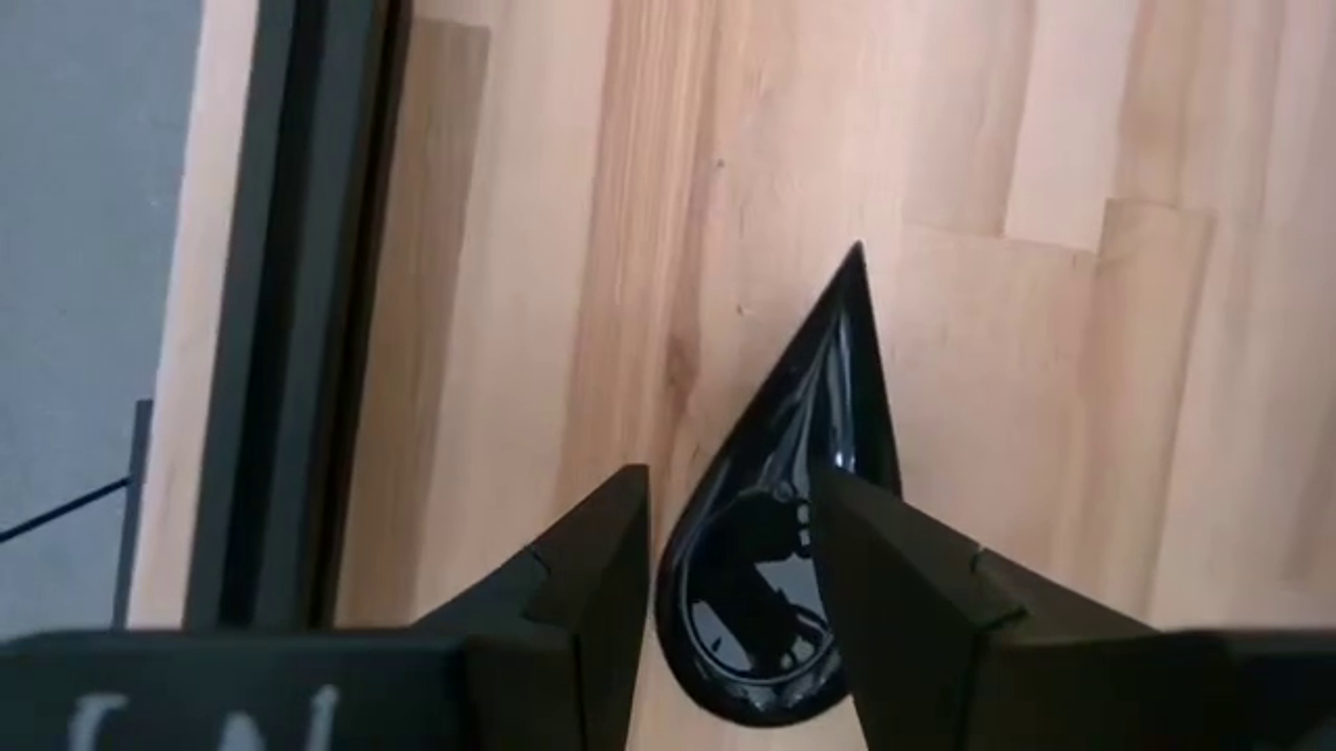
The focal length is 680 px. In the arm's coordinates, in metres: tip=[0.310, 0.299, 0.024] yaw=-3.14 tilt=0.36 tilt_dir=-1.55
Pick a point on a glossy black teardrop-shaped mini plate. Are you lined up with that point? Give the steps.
Glossy black teardrop-shaped mini plate: pixel (783, 547)
Going straight down, the gripper lands at: (728, 485)
Offset right in the picture ≈ 0.011 m
Offset up in the picture ≈ -0.012 m
Picture right, in the arm's axes = (cos(yaw), sin(yaw)) = (cos(-3.14), sin(-3.14)) = (-1.000, -0.002)
Picture up, in the arm's axes = (-sin(yaw), cos(yaw)) = (0.002, -1.000)
Move = offset right × picture right + offset up × picture up = 0.011 × (-1.000, -0.002) + (-0.012) × (0.002, -1.000) = (-0.011, 0.012) m
Goal = tip + move = (0.310, 0.299) + (-0.011, 0.012) = (0.299, 0.311) m
Length of the move = √((-0.011)² + 0.012²) = 0.016 m
Lined up (within 0.02 m)? 0.016 < 0.02, so yes
